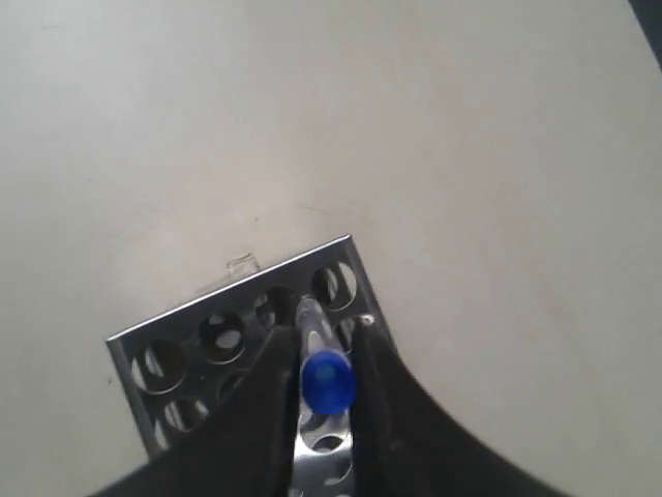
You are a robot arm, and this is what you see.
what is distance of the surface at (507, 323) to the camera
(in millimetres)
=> 327 millimetres
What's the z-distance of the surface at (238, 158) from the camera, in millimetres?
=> 307 millimetres
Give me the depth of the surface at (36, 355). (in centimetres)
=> 26.8 centimetres
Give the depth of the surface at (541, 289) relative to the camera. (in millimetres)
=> 335 millimetres
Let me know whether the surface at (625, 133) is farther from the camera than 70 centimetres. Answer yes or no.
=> no
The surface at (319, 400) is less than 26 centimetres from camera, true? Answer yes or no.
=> yes
